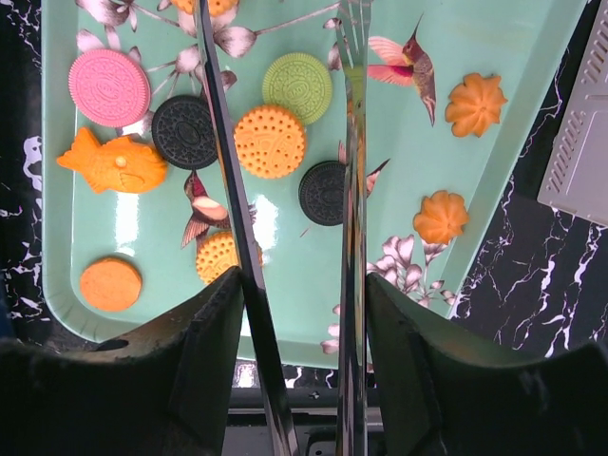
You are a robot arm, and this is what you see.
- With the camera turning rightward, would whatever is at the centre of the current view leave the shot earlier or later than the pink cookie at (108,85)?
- Later.
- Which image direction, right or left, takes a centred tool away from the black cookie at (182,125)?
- Right.
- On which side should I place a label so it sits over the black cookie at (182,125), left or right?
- Left.
